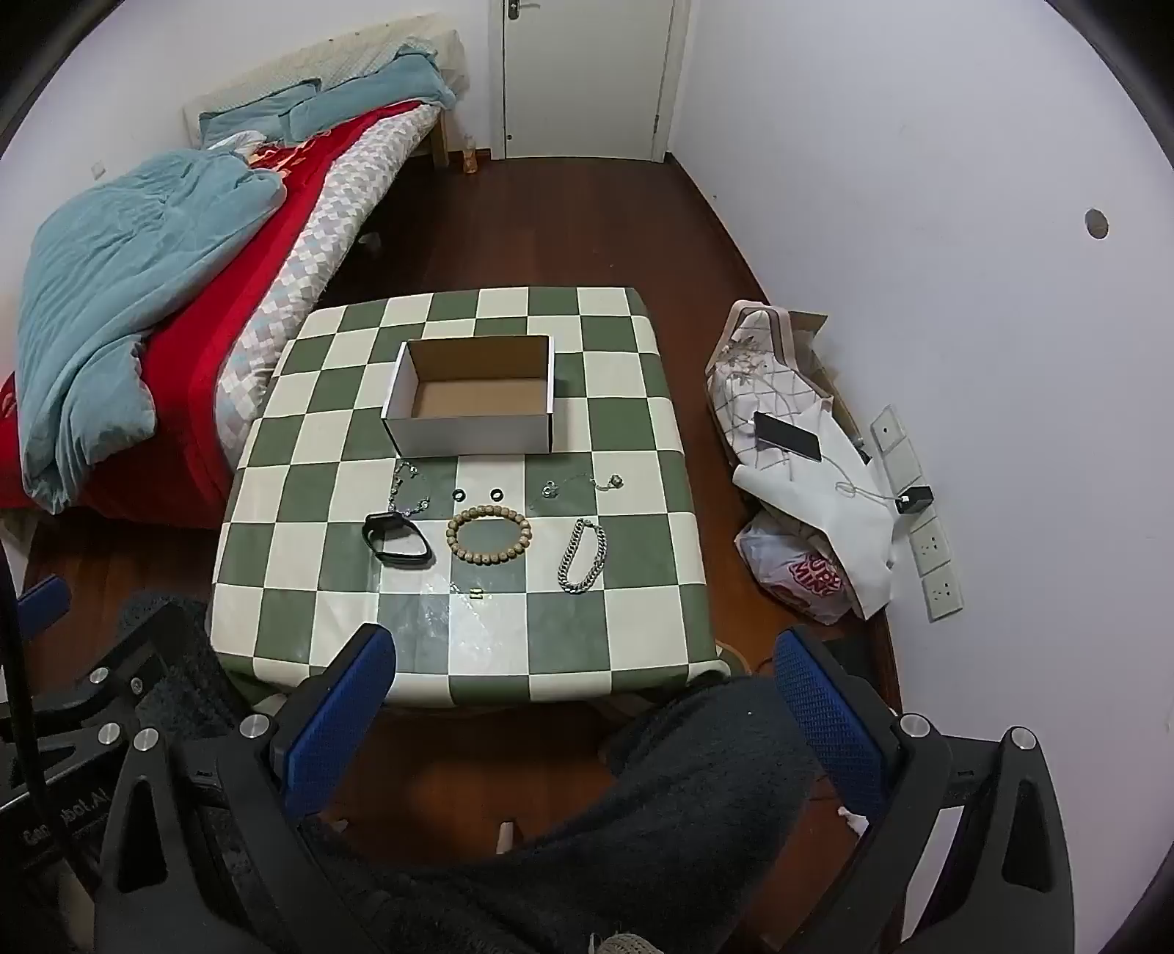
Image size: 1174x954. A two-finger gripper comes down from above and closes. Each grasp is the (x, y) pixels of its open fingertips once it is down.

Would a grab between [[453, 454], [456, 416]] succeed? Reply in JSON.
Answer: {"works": true}

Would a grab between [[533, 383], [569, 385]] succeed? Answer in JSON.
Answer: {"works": true}

